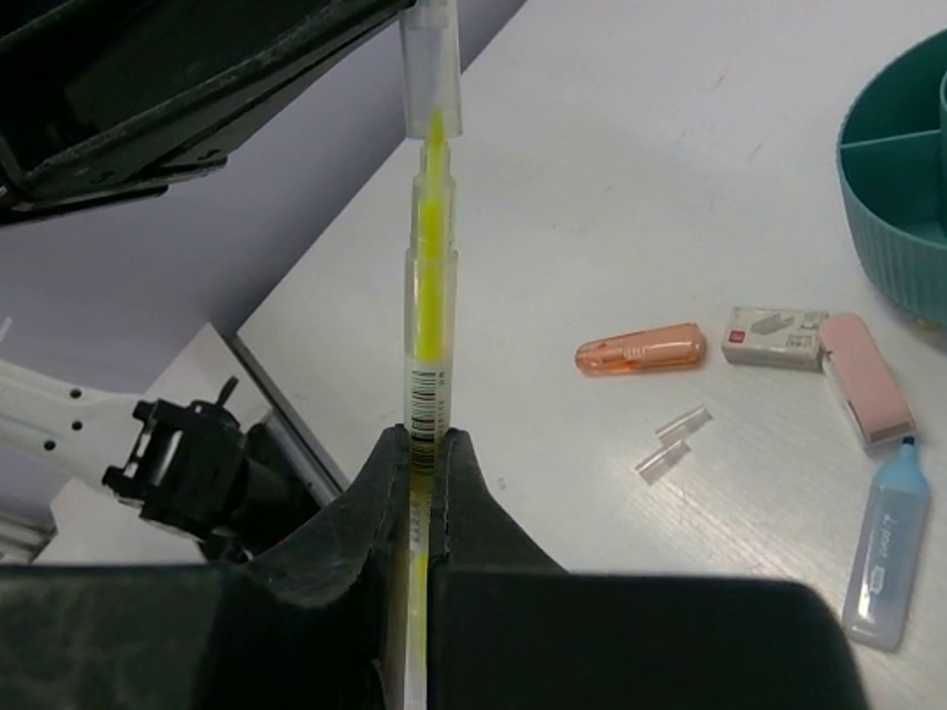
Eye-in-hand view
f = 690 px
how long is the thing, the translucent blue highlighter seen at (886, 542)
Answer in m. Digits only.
0.104

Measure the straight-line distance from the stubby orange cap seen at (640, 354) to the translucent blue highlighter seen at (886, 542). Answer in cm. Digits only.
17.4

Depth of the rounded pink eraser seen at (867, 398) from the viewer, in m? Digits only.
0.339

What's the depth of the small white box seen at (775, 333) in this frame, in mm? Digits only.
399

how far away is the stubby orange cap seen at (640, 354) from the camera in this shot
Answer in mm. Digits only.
444

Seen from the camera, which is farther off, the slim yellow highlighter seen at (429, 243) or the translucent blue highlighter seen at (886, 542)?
translucent blue highlighter

